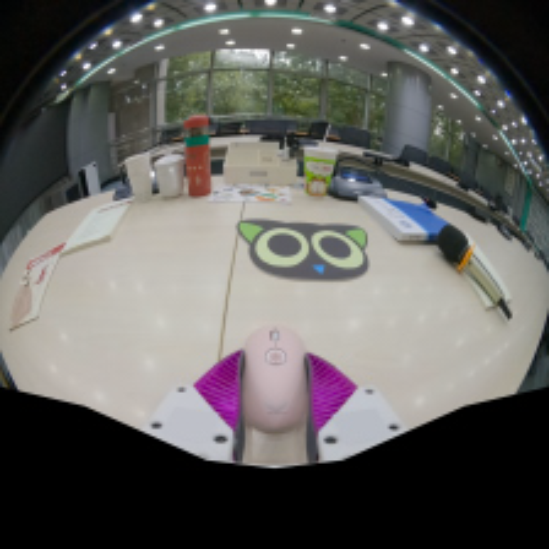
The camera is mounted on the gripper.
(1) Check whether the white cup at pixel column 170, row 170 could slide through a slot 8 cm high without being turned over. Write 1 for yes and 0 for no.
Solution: 0
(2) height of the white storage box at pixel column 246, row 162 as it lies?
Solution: 10.4 cm
